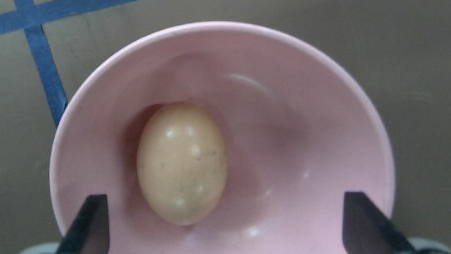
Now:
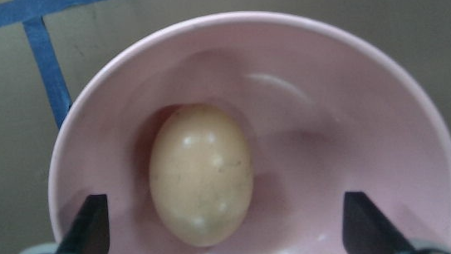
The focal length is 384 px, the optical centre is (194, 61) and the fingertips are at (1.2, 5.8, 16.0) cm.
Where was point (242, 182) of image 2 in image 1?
[217, 169]
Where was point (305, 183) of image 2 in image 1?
[272, 169]
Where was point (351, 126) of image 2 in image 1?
[311, 120]
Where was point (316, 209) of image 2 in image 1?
[281, 191]
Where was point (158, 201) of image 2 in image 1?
[144, 187]
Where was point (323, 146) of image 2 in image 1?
[288, 137]
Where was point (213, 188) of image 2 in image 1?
[192, 174]
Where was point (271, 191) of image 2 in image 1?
[243, 176]
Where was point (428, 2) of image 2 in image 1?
[375, 12]
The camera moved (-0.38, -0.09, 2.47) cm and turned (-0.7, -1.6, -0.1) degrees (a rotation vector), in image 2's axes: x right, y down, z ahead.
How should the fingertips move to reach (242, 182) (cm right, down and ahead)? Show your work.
Same point in image 1: (217, 169)
Lens distortion: small
With the camera's turn undone = (217, 169) rotated by (0.7, 1.6, 0.1) degrees = (228, 164)
Shift in y = 164 − 182 = -18 px
Pixels from centre = 164 − 61 = 103 px
Depth = (focal length × move down − pixels from centre × move ahead) / shift = (384 × (-0.09) − 103 × 2.47) / (-18) = (-34.56 − 254.41) / (-18) = -288.97 / (-18) = 16.1 cm
Right of the camera = (x − centre x) × depth / focal length = (242 − 194) × 16.1 / 384 = 2.0 cm
Down from the camera = (y − centre y) × depth / focal length = (182 − 61) × 16.1 / 384 = 5.1 cm
Offset = (right, down, depth) − fingertips = (2.0, 5.1, 16.1) − (1.2, 5.8, 16.0) = (0.8, -0.7, 0.1) cm
Would the fingertips close on that exact spot? yes
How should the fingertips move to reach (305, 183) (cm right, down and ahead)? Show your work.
Same point in image 1: (272, 169)
Lens distortion: small
With the camera's turn undone = (272, 169) rotated by (0.7, 1.6, 0.1) degrees = (283, 165)
Shift in x = 283 − 305 = -22 px
Pixels from centre = 283 − 194 = 89 px
Depth = (focal length × move right − pixels from centre × move ahead) / shift = (384 × (-0.38) − 89 × 2.47) / (-22) = (-145.92 − 219.83) / (-22) = -365.75 / (-22) = 16.6 cm
Right of the camera = (x − centre x) × depth / focal length = (305 − 194) × 16.6 / 384 = 4.8 cm
Down from the camera = (y − centre y) × depth / focal length = (183 − 61) × 16.6 / 384 = 5.3 cm
Offset = (right, down, depth) − fingertips = (4.8, 5.3, 16.6) − (1.2, 5.8, 16.0) = (3.6, -0.5, 0.6) cm
Would the fingertips close on that exact spot? maybe
